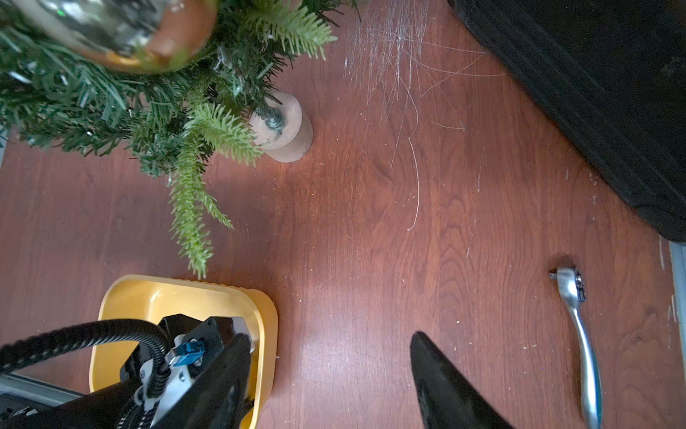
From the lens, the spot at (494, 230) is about 0.279 meters away.
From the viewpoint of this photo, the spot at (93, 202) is 0.437 meters away.
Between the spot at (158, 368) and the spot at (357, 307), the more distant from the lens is the spot at (357, 307).
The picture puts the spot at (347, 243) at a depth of 0.320 meters.
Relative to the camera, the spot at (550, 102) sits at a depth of 0.255 meters.
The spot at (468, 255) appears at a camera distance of 0.283 meters.
